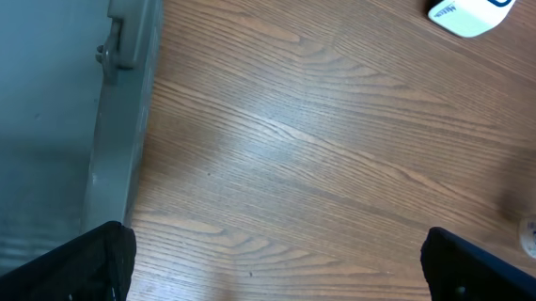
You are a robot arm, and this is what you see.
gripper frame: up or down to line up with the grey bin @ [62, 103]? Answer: Shift down.
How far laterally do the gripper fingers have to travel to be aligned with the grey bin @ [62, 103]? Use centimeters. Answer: 25.3 centimeters to the left, approximately.
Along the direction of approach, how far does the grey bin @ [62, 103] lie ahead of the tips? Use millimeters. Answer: About 266 millimeters.
